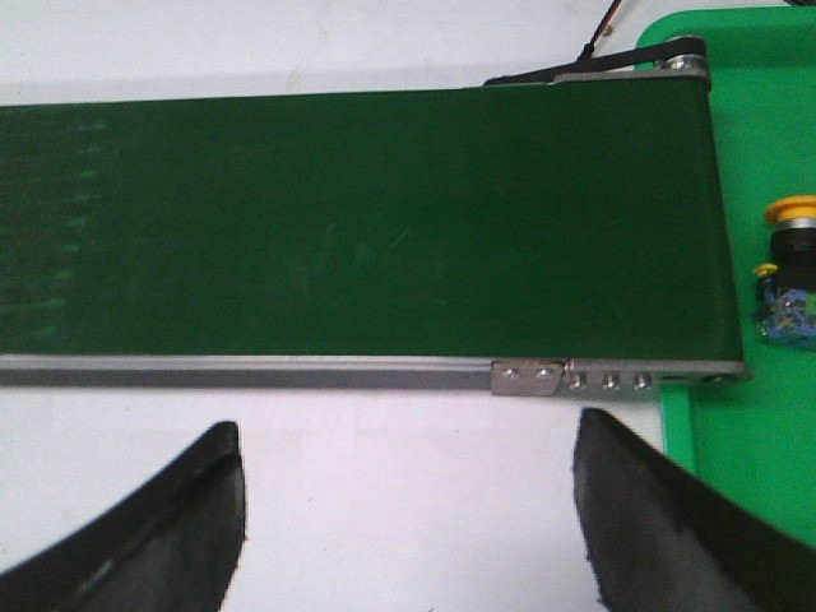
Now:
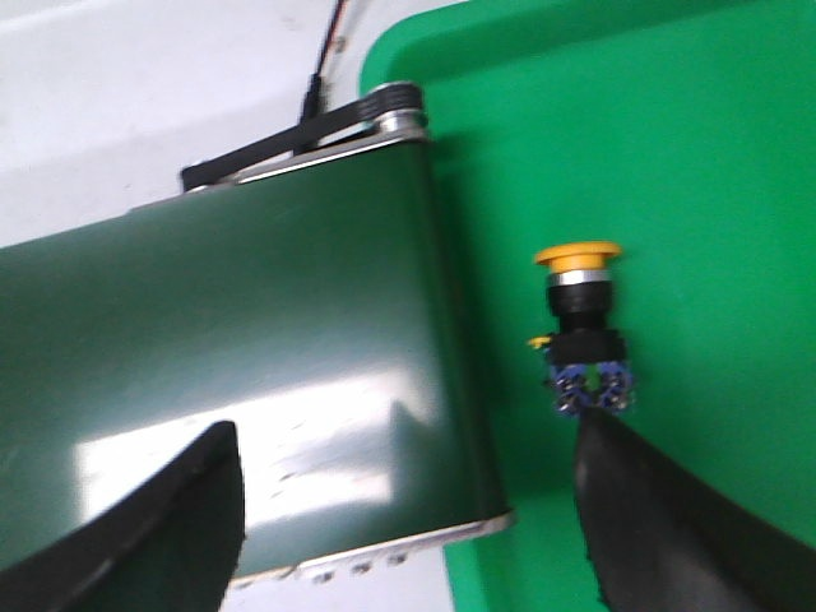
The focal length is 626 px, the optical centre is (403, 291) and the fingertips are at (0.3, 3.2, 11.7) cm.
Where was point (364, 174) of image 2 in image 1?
[654, 93]
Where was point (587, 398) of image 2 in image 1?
[804, 319]
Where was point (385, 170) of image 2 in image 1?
[673, 94]
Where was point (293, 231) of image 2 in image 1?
[590, 123]
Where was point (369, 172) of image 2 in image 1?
[659, 93]
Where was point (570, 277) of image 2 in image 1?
[805, 219]
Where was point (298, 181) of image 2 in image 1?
[600, 89]
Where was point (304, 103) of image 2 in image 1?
[579, 59]
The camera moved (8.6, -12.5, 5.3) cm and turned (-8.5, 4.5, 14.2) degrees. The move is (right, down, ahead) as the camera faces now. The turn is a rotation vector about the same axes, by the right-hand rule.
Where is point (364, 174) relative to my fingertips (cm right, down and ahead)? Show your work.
In image 1: (654, 93)
Lens distortion: small
With the camera's turn undone = (654, 93) rotated by (8.5, -4.5, -14.2) degrees = (544, -61)
Shift in y = -61 − 174 = -235 px
Pixels from centre = -61 − 291 = -352 px
Depth = (focal length × move down − pixels from centre × move ahead) ÷ shift = (626 × (-12.5) − (-352) × 5.3) ÷ (-235) = (-7825 − (-1865.6)) ÷ (-235) = -5959.4 ÷ (-235) = 25.4 cm
Right of the camera = (x − centre x) × depth ÷ focal length = (364 − 403) × 25.4 ÷ 626 = -1.6 cm
Down from the camera = (y − centre y) × depth ÷ focal length = (174 − 291) × 25.4 ÷ 626 = -4.7 cm
From the fingertips = (right, down, depth) − fingertips = (-1.6, -4.7, 25.4) − (0.3, 3.2, 11.7) = (-1.9, -7.9, 13.7) cm
If I closed now, would that point be between the fingertips? no
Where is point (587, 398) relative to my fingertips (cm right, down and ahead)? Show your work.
In image 1: (804, 319)
Lens distortion: small
With the camera's turn undone = (804, 319) rotated by (8.5, -4.5, -14.2) degrees = (727, 137)
Shift in y = 137 − 398 = -261 px
Pixels from centre = 137 − 291 = -154 px
Depth = (focal length × move down − pixels from centre × move ahead) ÷ shift = (626 × (-12.5) − (-154) × 5.3) ÷ (-261) = (-7825 − (-816.2)) ÷ (-261) = -7008.8 ÷ (-261) = 26.9 cm
Right of the camera = (x − centre x) × depth ÷ focal length = (587 − 403) × 26.9 ÷ 626 = 7.9 cm
Down from the camera = (y − centre y) × depth ÷ focal length = (398 − 291) × 26.9 ÷ 626 = 4.6 cm
From the fingertips = (right, down, depth) − fingertips = (7.9, 4.6, 26.9) − (0.3, 3.2, 11.7) = (7.6, 1.4, 15.2) cm
If I closed now, would that point be between the fingertips? no
